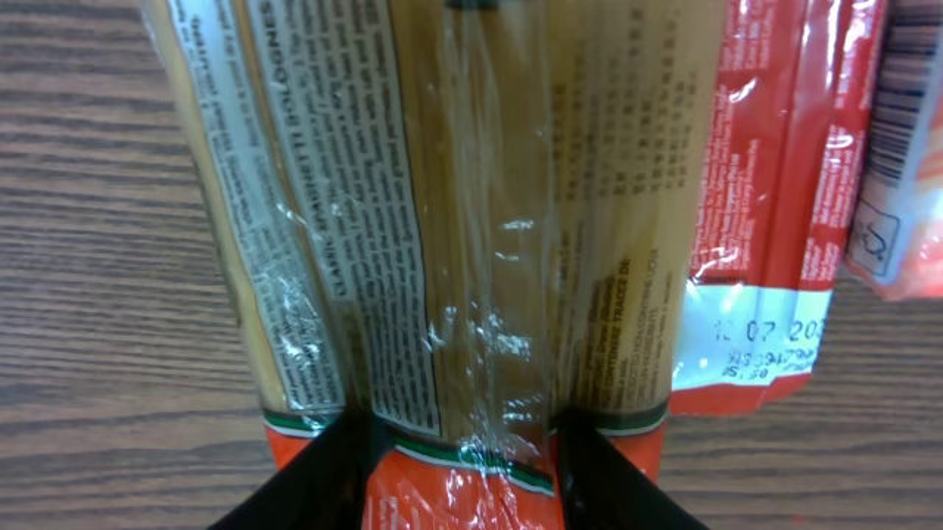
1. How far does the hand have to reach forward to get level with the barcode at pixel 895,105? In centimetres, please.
0.6 centimeters.
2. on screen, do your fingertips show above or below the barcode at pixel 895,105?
Below.
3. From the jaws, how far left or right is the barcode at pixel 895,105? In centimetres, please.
6.6 centimeters right.
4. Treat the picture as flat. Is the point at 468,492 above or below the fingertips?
Below.
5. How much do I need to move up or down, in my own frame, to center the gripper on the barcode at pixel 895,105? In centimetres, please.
6.3 centimeters up.
